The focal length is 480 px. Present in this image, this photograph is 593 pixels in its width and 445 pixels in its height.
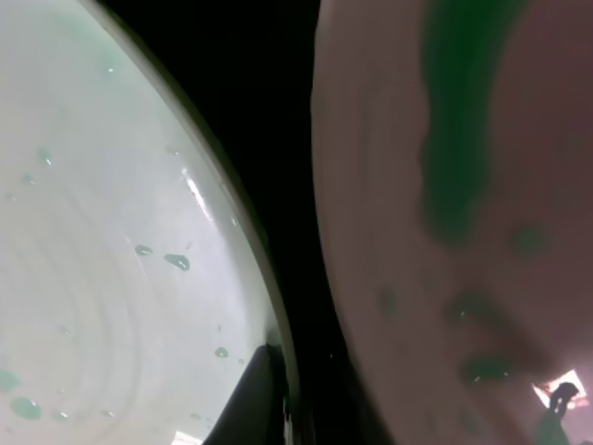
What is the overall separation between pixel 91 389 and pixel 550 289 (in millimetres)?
99

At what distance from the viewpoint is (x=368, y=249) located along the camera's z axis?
0.273 feet

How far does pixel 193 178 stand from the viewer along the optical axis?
83 millimetres

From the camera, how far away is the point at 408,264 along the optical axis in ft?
0.274

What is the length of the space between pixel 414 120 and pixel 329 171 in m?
0.016

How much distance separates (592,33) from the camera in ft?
0.218

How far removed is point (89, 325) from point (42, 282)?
0.014m

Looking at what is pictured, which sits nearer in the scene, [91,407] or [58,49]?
[58,49]

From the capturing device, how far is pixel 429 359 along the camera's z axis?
0.292 ft

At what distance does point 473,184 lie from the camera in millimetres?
77

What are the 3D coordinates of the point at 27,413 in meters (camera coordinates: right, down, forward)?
(-0.068, 0.048, 0.119)

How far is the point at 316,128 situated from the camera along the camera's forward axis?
0.257 feet

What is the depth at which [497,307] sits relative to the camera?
0.084 m

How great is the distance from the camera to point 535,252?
0.078 m

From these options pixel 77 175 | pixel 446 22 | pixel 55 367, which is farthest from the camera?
pixel 55 367

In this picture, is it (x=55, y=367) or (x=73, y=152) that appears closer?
(x=73, y=152)

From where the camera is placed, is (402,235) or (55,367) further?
(55,367)

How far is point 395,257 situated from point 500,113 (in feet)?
0.093

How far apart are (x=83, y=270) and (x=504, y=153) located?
8.1 cm

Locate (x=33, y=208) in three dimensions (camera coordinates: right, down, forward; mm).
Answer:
(-52, -3, 94)

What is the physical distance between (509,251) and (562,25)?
0.035 meters

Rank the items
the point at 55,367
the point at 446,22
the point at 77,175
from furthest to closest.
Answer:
the point at 55,367
the point at 77,175
the point at 446,22

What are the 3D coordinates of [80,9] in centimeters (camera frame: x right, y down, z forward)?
(-3.5, -3.4, 7.5)
